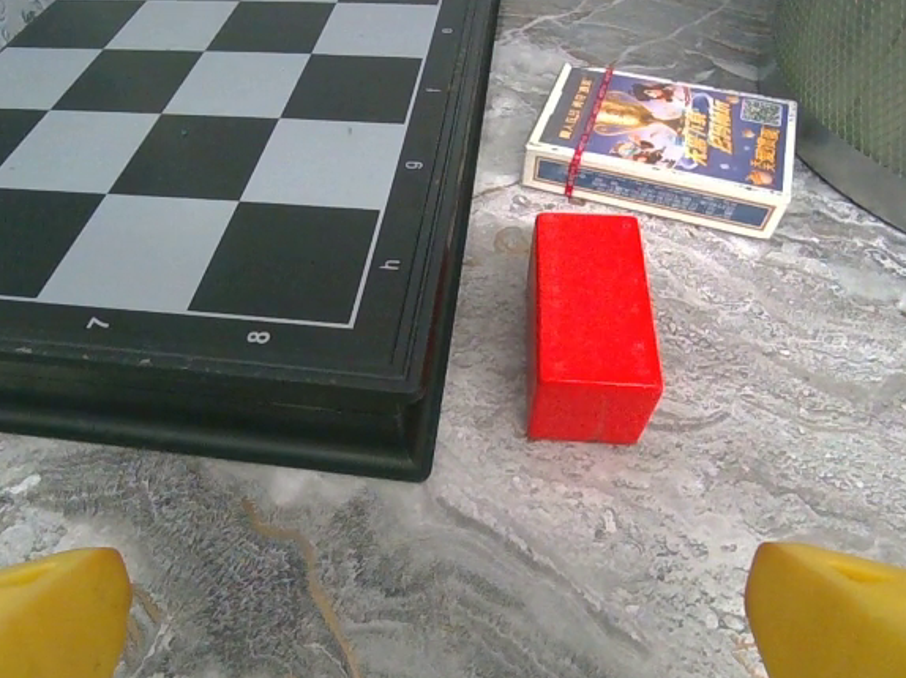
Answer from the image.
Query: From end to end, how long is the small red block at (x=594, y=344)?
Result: 6.4 cm.
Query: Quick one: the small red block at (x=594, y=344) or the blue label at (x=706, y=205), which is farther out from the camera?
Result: The blue label.
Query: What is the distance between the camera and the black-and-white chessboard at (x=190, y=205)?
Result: 17.0 cm.
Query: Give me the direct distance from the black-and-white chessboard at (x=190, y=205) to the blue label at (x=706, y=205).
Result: 16.6 cm.
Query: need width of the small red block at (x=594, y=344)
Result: 3.1 cm.
